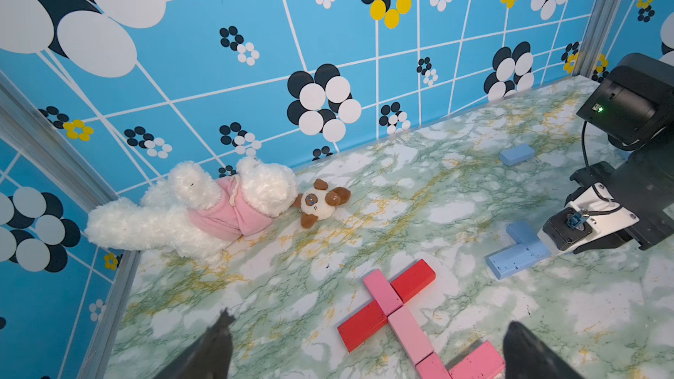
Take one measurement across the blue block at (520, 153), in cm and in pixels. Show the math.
True span ≈ 6.6 cm
Edges: (501, 160), (533, 149)
Span in the image = √((533 - 501)² + (160 - 149)²) = 34 px
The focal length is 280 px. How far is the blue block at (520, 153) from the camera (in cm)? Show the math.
Distance = focal length · true span / span in the image = 280 · 6.6 / 34 = 54.4 cm
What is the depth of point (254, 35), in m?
0.499
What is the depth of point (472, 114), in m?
0.700
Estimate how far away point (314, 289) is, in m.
0.426
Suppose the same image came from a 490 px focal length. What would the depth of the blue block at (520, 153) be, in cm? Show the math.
Distance = focal length · true span / span in the image = 490 · 6.6 / 34 = 95.1 cm
